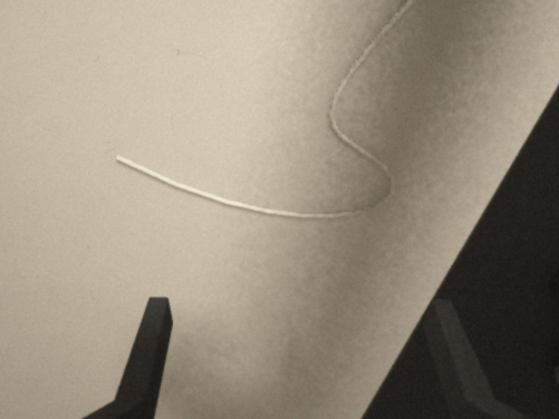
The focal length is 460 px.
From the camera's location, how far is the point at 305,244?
0.365m

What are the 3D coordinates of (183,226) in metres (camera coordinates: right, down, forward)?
(-0.073, 0.013, 0.348)

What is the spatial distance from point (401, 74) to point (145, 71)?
15.3 centimetres

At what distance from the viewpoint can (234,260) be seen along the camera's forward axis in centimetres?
37.3

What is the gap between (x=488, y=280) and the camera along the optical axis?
1.732 metres

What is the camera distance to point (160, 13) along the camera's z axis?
9.86 inches

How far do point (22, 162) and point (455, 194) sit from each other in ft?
0.996

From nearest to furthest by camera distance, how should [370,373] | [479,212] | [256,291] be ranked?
[479,212] → [256,291] → [370,373]

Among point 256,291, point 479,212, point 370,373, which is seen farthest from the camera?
point 370,373

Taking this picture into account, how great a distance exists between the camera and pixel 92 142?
0.980 ft

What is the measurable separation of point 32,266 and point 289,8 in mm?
281

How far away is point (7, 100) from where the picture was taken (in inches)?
10.95

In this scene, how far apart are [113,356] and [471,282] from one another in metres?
1.569

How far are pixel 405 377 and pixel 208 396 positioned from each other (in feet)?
6.099

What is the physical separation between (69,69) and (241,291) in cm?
21.9

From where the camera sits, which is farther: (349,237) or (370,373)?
(370,373)

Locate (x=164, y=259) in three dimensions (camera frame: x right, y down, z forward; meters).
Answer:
(-0.092, 0.040, 0.369)

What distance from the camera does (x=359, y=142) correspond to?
30.7cm

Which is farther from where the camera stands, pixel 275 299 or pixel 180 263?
pixel 275 299

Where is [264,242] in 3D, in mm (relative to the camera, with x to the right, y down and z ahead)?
(-11, 26, 362)

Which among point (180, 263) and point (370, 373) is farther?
point (370, 373)

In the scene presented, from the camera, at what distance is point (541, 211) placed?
152.3 centimetres

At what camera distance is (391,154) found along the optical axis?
0.315m
